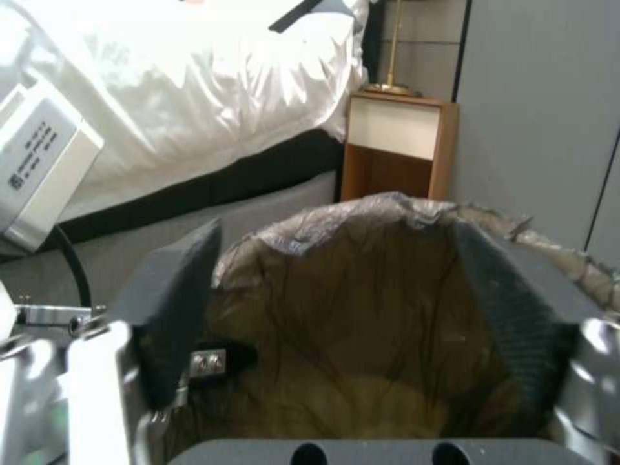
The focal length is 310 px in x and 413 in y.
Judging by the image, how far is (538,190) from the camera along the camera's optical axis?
1.274 metres

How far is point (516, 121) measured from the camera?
1262mm

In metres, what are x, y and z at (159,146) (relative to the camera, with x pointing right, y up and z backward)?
(-0.282, 0.119, -0.588)

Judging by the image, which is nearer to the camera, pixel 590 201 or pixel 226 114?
pixel 226 114

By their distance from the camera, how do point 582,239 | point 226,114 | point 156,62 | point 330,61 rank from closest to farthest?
point 156,62, point 226,114, point 330,61, point 582,239

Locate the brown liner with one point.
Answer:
(361, 310)

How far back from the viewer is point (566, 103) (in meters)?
1.161

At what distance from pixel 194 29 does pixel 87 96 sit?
9.33 inches

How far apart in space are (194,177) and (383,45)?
1102mm

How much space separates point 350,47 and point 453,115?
50.0cm

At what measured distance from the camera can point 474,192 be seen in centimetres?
140.4

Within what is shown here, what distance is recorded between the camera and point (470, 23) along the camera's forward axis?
1.271 meters

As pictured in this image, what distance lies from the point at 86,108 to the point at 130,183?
121 millimetres

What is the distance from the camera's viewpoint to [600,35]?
1069 mm

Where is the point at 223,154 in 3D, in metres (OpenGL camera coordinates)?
(-0.203, 0.136, -0.742)

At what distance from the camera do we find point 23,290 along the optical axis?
1.716 feet

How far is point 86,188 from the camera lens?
0.514m

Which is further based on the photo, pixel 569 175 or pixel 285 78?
pixel 569 175
